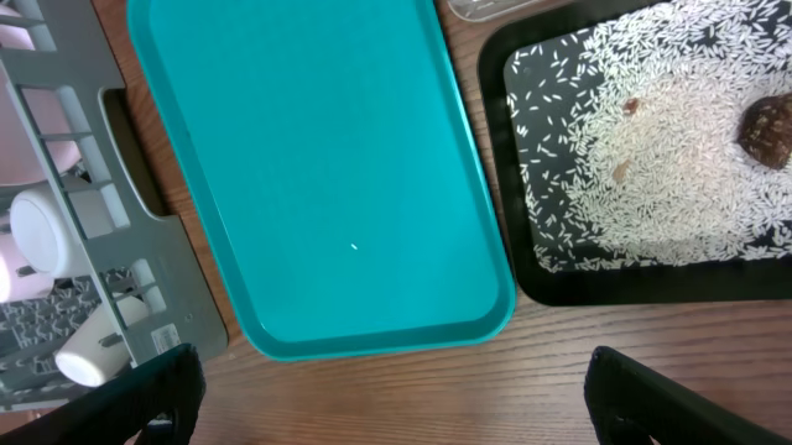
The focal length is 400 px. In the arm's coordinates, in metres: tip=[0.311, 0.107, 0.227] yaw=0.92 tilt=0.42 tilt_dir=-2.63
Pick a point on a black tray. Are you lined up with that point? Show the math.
Black tray: pixel (735, 279)
Where the gripper would land: (512, 194)
Offset right in the image ≈ 0.143 m
Offset up in the image ≈ -0.042 m
Image right, in the arm's axes = (cos(yaw), sin(yaw)) = (cos(0.92), sin(0.92)) = (0.606, 0.796)
Image up, in the arm's axes = (-sin(yaw), cos(yaw)) = (-0.796, 0.606)
Move = offset right × image right + offset up × image up = 0.143 × (0.606, 0.796) + (-0.042) × (-0.796, 0.606) = (0.120, 0.088) m
New position = tip + move = (0.311, 0.107) + (0.120, 0.088) = (0.431, 0.195) m
Distance to move = √(0.120² + 0.088²) = 0.149 m
Lined up (within 0.02 m)? 0.149 ≥ 0.02, so no
